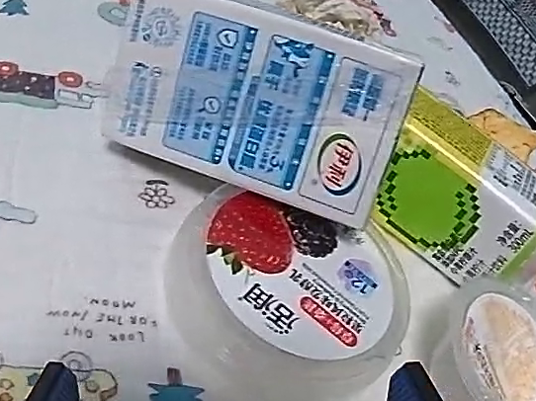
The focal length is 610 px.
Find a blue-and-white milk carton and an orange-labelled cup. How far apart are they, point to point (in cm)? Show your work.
Blue-and-white milk carton: at (259, 105), depth ≈ 21.1 cm
Orange-labelled cup: at (511, 354), depth ≈ 21.9 cm
Difference across the image ≈ 13.8 cm
Depth difference = 21.9 - 21.1 = 0.8 cm
Straight-line distance = √(difference across the image² + depth difference²) = √(13.8² + 0.8²) = 13.8 cm
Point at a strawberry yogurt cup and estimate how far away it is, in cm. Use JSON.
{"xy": [289, 292], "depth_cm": 20.7}
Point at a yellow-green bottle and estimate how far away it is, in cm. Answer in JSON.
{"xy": [468, 196], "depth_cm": 23.5}
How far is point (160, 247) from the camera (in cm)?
22.4
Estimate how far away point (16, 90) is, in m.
0.250
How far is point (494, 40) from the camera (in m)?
1.064
